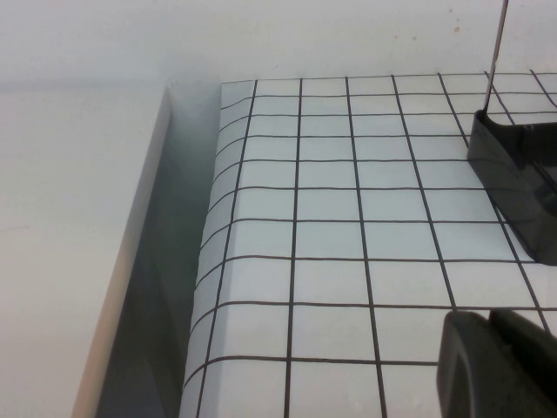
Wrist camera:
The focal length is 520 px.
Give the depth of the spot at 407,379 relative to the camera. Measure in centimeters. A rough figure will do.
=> About 27 cm from the camera.
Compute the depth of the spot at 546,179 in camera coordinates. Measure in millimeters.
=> Close to 393 mm.
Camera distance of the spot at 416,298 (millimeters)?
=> Estimated at 310 mm.
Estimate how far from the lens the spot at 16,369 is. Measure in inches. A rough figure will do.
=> It's about 11 in away.
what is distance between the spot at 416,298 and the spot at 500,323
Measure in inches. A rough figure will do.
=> The distance is about 8 in.
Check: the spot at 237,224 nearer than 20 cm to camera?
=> No
